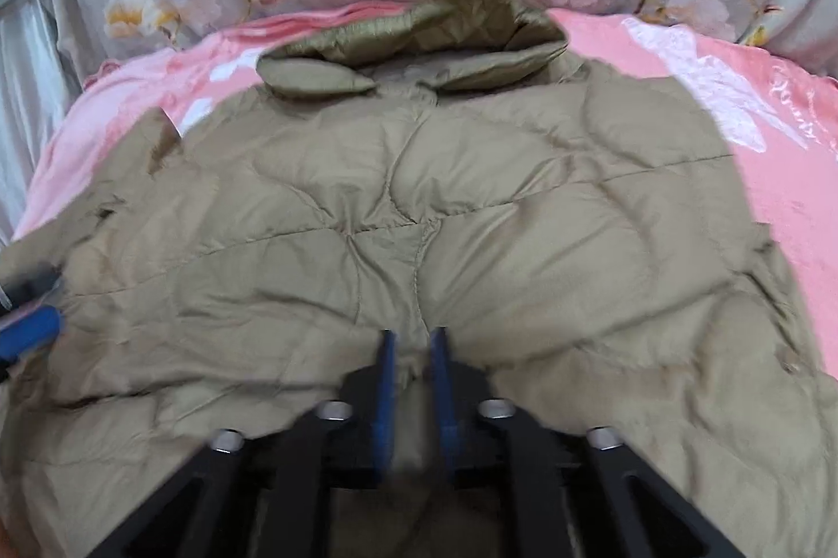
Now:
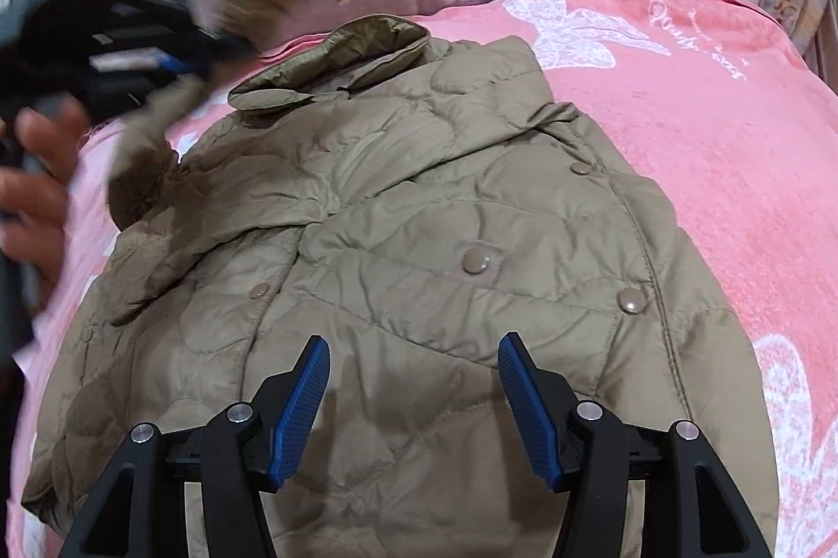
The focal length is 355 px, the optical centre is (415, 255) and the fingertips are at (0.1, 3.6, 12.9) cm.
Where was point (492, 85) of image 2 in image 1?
[686, 165]
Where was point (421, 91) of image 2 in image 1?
[574, 136]
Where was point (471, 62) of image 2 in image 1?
[645, 108]
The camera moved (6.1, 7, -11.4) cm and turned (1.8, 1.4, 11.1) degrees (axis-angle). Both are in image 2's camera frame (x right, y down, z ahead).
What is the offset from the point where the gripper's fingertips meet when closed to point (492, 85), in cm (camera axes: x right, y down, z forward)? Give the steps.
Same point in image 1: (686, 165)
Lens distortion: too large to triangulate
Depth by eye ≈ 25.8 cm
Right of the camera ≈ 6.2 cm
Down from the camera ≈ -13.7 cm
From the fingertips = (right, down, depth) - fingertips = (6.2, -13.7, 25.8) - (0.1, 3.6, 12.9) = (6.1, -17.3, 12.9) cm
Between the fingers? no
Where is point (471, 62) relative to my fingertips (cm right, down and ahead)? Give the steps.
Same point in image 1: (645, 108)
Lens distortion: too large to triangulate
Depth by eye ≈ 28.4 cm
Right of the camera ≈ 5.1 cm
Down from the camera ≈ -17.5 cm
From the fingertips = (right, down, depth) - fingertips = (5.1, -17.5, 28.4) - (0.1, 3.6, 12.9) = (5.0, -21.1, 15.5) cm
Between the fingers? no
